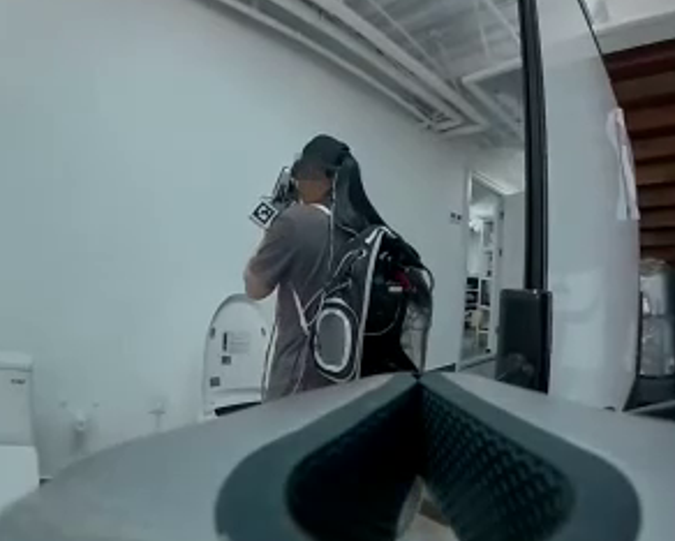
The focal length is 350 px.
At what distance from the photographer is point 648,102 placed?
1.57 m

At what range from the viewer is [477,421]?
0.08 metres

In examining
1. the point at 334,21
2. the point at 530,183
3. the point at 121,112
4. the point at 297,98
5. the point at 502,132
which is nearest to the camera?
the point at 530,183

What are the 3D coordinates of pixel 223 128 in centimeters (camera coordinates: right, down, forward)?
(-66.8, -77.2, 185.1)

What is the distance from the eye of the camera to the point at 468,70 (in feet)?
7.41

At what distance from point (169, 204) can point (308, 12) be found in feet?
4.37

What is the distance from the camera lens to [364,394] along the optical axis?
10.4 centimetres

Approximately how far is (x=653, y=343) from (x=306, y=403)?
2982mm

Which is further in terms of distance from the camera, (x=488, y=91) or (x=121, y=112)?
(x=488, y=91)

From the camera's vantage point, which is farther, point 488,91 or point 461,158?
point 461,158

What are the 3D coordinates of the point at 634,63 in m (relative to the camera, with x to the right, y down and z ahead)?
(1.799, -1.201, 1.394)

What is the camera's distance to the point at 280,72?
2.02 m

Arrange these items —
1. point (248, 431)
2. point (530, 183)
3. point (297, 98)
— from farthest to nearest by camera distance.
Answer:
1. point (297, 98)
2. point (530, 183)
3. point (248, 431)

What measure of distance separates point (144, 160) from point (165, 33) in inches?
28.81

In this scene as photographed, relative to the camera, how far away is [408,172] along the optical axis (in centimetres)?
271.1

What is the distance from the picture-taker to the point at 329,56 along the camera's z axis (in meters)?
2.00

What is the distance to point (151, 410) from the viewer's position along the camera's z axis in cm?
169.3

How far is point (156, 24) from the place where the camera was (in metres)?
1.56

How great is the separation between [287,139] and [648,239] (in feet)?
10.71

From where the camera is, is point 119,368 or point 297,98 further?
point 297,98

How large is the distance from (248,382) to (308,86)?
1.85 meters

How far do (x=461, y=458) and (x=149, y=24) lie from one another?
2251 mm

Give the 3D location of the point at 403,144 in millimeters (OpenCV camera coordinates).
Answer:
(526, -1025, 2682)
